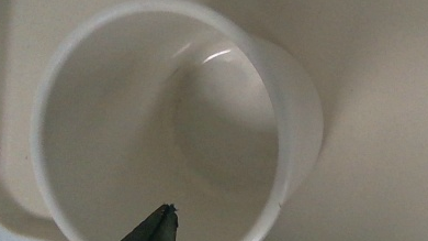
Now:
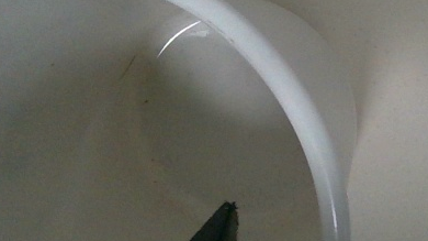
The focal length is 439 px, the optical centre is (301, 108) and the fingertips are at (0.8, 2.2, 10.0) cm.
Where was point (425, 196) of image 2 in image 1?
[361, 197]
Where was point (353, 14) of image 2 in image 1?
[332, 62]
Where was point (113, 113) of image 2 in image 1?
[155, 105]
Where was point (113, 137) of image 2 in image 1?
[152, 121]
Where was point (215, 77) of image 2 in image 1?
[231, 92]
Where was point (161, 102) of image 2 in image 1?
[190, 103]
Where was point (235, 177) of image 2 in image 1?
[231, 166]
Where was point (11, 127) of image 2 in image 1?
[99, 95]
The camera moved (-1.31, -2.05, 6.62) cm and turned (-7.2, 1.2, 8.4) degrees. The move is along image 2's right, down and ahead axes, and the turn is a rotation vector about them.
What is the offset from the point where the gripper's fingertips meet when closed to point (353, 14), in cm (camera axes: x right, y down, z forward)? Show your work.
Match in image 1: (332, 62)
Lens distortion: small
Without the rotation = (332, 62) rotated by (7.2, -1.2, -8.4) degrees = (312, 2)
Parallax in x = 312 - 353 = -41 px
Pixels from centre = 312 - 301 = 11 px
Depth = (focal length * move right - pixels from centre * move ahead) / parallax = (439 * (-1.31) - 11 * 6.62) / (-41) = (-575.09 - 72.82) / (-41) = -647.91 / (-41) = 15.8 cm
Right of the camera = (x - centre x) * depth / focal length = (353 - 301) * 15.8 / 439 = 1.9 cm
Down from the camera = (y - centre y) * depth / focal length = (14 - 108) * 15.8 / 439 = -3.4 cm
From the fingertips = (right, down, depth) - fingertips = (1.9, -3.4, 15.8) - (0.8, 2.2, 10.0) = (1.1, -5.6, 5.8) cm
Would the fingertips close on that exact spot? no
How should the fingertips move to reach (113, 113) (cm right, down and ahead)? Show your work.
Match in image 1: (155, 105)
Lens distortion: small
Without the rotation = (155, 105) rotated by (7.2, -1.2, -8.4) degrees = (141, 72)
Parallax in y = 72 - 113 = -41 px
Pixels from centre = 72 - 108 = -36 px
Depth = (focal length * move down - pixels from centre * move ahead) / parallax = (439 * (-2.05) - (-36) * 6.62) / (-41) = (-899.95 - (-238.32)) / (-41) = -661.63 / (-41) = 16.1 cm
Right of the camera = (x - centre x) * depth / focal length = (113 - 301) * 16.1 / 439 = -6.9 cm
Down from the camera = (y - centre y) * depth / focal length = (113 - 108) * 16.1 / 439 = 0.2 cm
From the fingertips = (right, down, depth) - fingertips = (-6.9, 0.2, 16.1) - (0.8, 2.2, 10.0) = (-7.7, -2.0, 6.1) cm
Would the fingertips close on that exact spot? no
